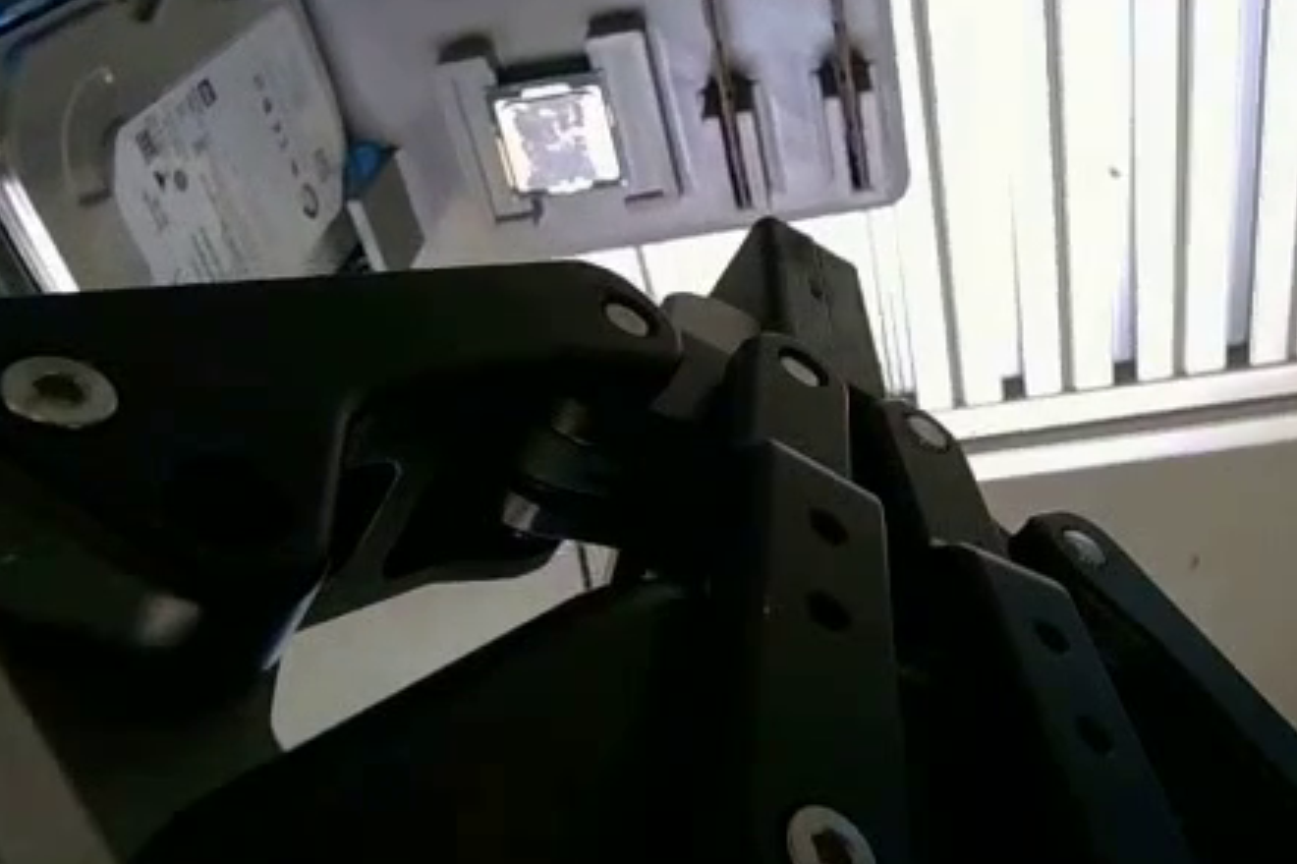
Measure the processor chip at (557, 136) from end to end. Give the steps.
Actual size ≈ 3.6 cm
Opposite edges: (499, 148), (612, 126)
Size in the image = √((612 − 499)² + (148 − 126)²) = 115 px
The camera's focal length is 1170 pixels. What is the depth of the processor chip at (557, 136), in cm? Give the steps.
Distance from the camera = focal length × actual size ÷ size in the image = 1170 × 3.6 ÷ 115 = 36.6 cm
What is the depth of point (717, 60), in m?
0.348
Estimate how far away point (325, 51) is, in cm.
35.3
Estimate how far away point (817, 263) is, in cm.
16.3
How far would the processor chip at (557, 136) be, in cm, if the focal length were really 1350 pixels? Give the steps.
Distance from the camera = focal length × actual size ÷ size in the image = 1350 × 3.6 ÷ 115 = 42.3 cm
